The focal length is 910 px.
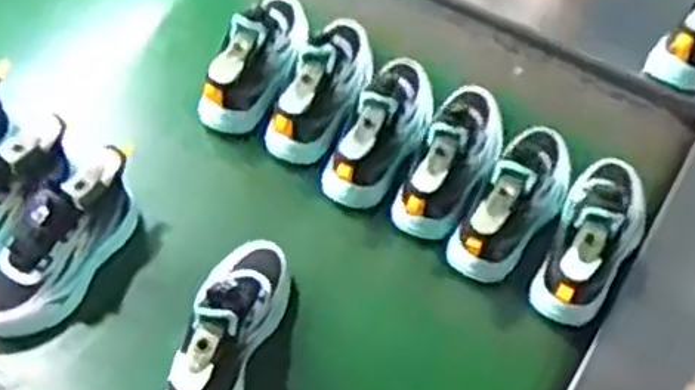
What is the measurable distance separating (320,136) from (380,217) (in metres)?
0.120

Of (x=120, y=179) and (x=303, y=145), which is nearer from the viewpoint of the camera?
(x=120, y=179)

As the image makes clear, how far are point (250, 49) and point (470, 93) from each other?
0.265 meters

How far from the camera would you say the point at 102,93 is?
1.550 metres

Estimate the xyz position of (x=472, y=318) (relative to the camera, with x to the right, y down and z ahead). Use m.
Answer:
(0.137, 0.136, 0.998)

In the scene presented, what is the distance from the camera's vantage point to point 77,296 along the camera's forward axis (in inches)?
37.07

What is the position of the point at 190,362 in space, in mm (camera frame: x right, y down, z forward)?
(-145, 155, 821)

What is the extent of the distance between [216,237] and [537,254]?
1.189 feet

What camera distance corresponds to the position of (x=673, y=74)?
3.643 ft

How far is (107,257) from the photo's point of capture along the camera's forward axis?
0.958 metres

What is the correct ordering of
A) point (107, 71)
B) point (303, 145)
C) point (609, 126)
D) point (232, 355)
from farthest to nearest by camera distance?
point (107, 71), point (609, 126), point (303, 145), point (232, 355)

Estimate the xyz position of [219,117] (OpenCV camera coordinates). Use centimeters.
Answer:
(-14.8, -9.0, 105.0)

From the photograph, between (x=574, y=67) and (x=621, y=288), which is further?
(x=574, y=67)

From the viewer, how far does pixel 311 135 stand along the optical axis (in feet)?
3.458

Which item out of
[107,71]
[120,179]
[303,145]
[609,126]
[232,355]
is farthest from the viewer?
[107,71]

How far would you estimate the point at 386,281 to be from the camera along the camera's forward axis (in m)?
0.997

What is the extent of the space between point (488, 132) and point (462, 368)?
11.02 inches

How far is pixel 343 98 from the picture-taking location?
1068mm

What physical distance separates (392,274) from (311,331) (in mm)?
116

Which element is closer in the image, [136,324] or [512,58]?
[136,324]

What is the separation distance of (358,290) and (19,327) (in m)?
0.358

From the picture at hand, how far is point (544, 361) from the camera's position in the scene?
97.1cm

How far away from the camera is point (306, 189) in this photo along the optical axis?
1.108 m
